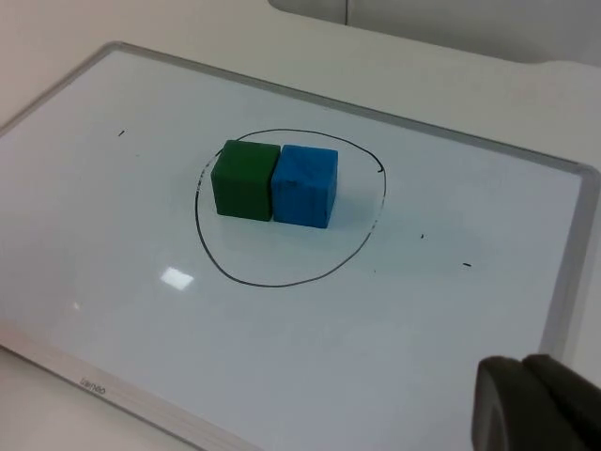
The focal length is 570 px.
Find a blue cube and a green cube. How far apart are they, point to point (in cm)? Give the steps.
Blue cube: pixel (305, 174), depth ≈ 47.1 cm
Green cube: pixel (242, 171), depth ≈ 47.8 cm
Difference across the image ≈ 5.3 cm
Depth difference = 47.8 - 47.1 = 0.7 cm
Total distance = √(difference across the image² + depth difference²) = √(5.3² + 0.7²) = 5.3 cm
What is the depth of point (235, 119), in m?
0.61
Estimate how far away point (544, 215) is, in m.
0.51
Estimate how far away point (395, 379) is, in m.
0.40
